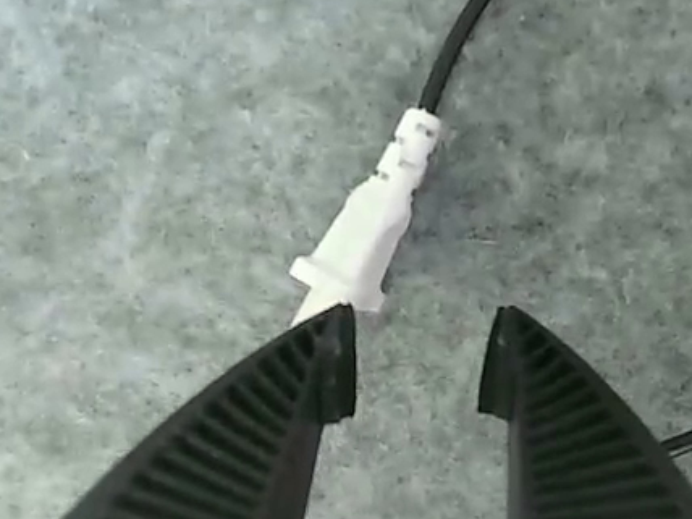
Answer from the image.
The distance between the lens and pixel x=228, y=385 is 10.7 cm.
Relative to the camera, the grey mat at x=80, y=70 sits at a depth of 15.0 cm.
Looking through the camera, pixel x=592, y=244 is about 14.1 cm away.
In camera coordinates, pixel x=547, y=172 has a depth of 14.0 cm.
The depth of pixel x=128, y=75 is 14.8 cm.
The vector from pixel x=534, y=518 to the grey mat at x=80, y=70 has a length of 12.0 cm.
